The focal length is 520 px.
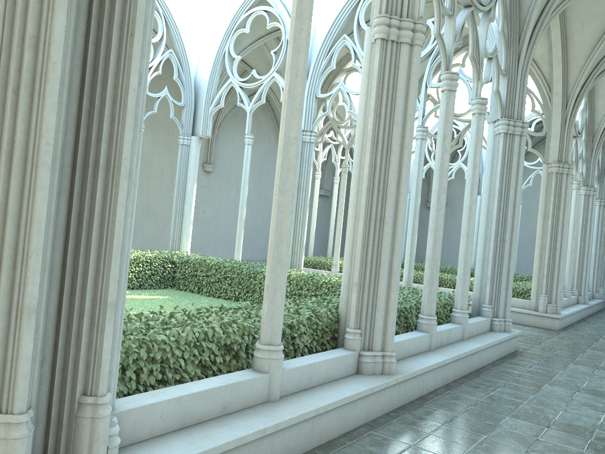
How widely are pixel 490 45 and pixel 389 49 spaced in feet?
16.7

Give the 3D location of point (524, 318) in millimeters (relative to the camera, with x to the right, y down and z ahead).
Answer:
(5516, 2270, 13027)

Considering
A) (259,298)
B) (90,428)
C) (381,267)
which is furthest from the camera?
(259,298)

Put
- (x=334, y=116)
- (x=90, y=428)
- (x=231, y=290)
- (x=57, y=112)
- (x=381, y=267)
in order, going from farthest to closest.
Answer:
(x=334, y=116), (x=231, y=290), (x=381, y=267), (x=90, y=428), (x=57, y=112)

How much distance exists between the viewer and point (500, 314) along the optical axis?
9.17 meters

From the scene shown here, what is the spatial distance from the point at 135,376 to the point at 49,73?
214cm

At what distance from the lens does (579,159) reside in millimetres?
15957

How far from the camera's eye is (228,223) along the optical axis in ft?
71.4

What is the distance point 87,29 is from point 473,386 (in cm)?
600

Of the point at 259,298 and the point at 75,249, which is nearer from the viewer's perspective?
the point at 75,249

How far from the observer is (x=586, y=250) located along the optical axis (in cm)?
1664

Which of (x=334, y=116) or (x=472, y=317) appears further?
(x=334, y=116)

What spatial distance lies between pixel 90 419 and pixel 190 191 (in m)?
11.8

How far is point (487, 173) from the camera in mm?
9473

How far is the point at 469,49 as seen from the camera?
782cm

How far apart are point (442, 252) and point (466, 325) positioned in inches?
805

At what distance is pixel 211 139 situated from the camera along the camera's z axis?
67.2 feet

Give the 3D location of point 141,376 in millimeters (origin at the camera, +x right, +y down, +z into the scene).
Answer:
(-1137, 1054, 3700)

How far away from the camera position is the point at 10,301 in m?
2.37

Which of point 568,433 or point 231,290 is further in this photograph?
point 231,290

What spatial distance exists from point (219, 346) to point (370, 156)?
2459mm

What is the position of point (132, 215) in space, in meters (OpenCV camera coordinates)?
(-1.01, -0.07, 3.11)

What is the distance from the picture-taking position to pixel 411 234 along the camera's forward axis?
33.8 ft
